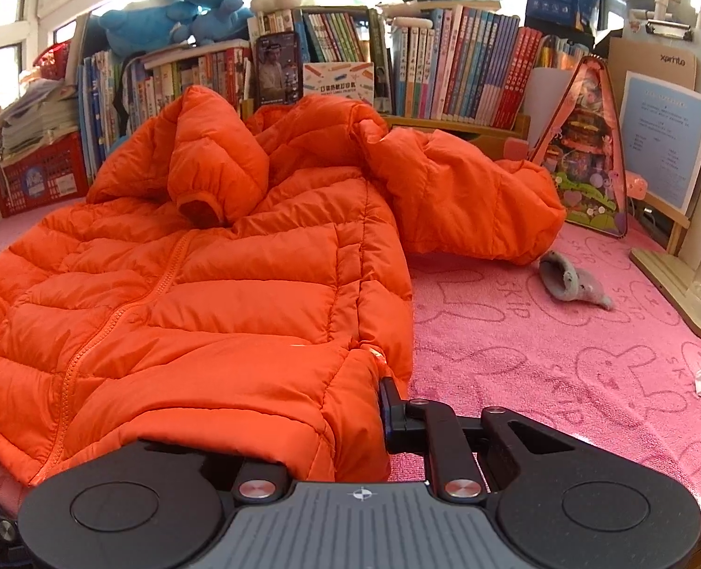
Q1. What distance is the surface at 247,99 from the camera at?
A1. roughly 52.6 centimeters

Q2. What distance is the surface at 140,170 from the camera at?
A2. roughly 33.8 centimeters

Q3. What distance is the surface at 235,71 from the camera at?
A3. roughly 48.8 centimeters

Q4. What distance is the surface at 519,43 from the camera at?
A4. roughly 45.8 centimeters

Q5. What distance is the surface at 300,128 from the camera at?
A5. roughly 33.0 centimeters

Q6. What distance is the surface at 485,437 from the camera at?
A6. roughly 8.1 centimeters

